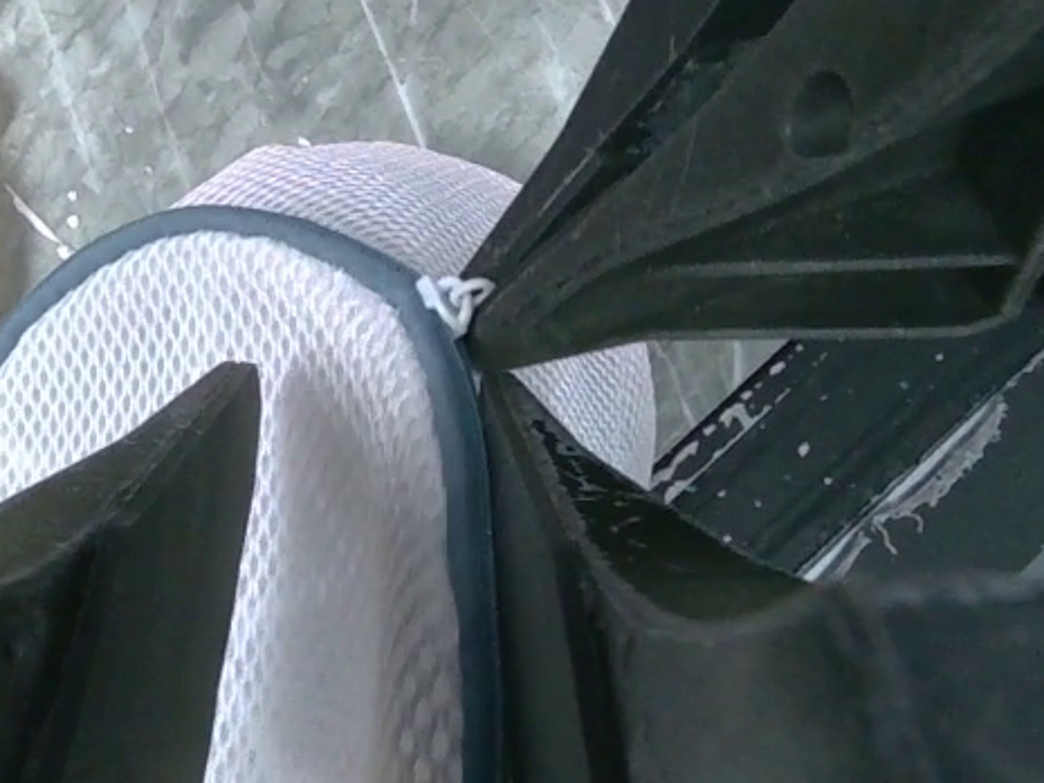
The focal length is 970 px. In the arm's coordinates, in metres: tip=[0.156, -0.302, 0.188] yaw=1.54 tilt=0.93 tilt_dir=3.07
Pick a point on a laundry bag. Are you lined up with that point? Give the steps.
Laundry bag: at (288, 274)
Spot straight below the gripper: (368, 382)
Gap right in the image ~ -0.013 m
Gap up in the image ~ 0.017 m
Image right, in the arm's axes = (cos(yaw), sin(yaw)) = (cos(1.54), sin(1.54)) = (0.031, 1.000)
Image up, in the arm's axes = (-sin(yaw), cos(yaw)) = (-1.000, 0.031)
Move = gap right * image right + gap up * image up = -0.013 * (0.031, 1.000) + 0.017 * (-1.000, 0.031) = (-0.017, -0.012) m
Target = tip + move = (0.156, -0.302) + (-0.017, -0.012) = (0.139, -0.314) m
Length of the move = sqrt((-0.017)**2 + (-0.012)**2) = 0.021 m
Lined up (within 0.02 m)? 0.021 >= 0.02, so no
